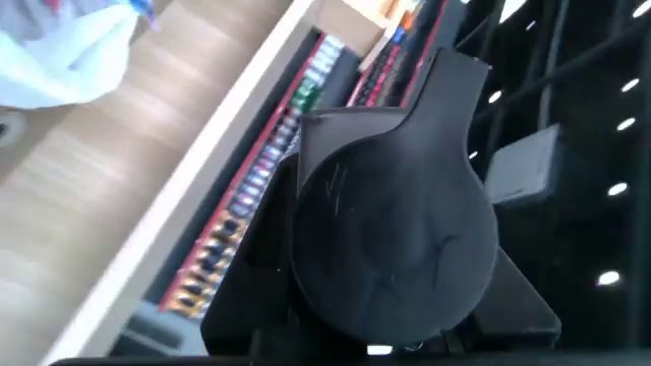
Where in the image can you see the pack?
(216, 250)

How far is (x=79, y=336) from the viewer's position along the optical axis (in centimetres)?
32.0
